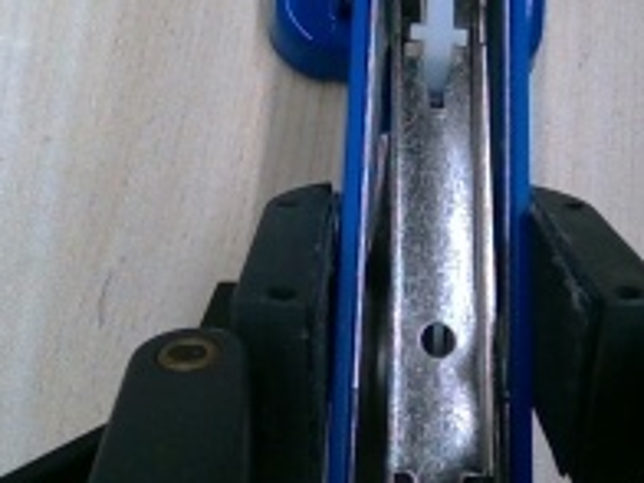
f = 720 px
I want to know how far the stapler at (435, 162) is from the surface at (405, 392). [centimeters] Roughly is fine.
3 centimeters.
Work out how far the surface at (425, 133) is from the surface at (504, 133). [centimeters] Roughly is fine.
1 centimeter.
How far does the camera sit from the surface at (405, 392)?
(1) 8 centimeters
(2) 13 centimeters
(1) 8 centimeters
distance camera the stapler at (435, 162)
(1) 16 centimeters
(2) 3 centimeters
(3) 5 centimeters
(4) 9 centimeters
(4) 9 centimeters
